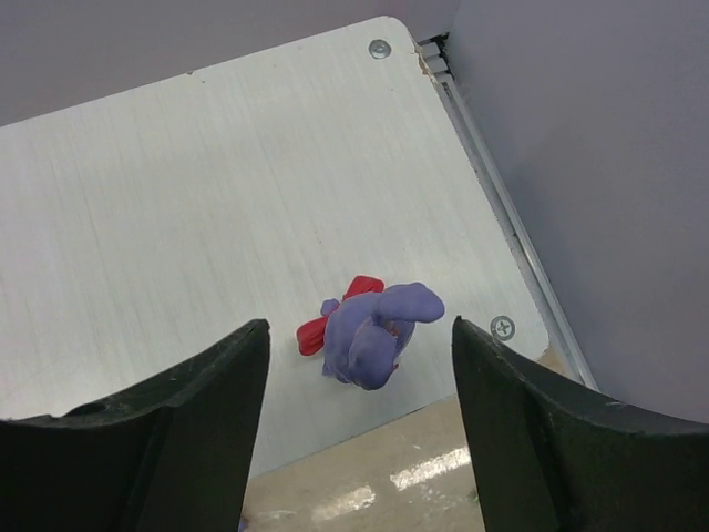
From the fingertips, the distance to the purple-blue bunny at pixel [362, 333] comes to 1.7 cm.
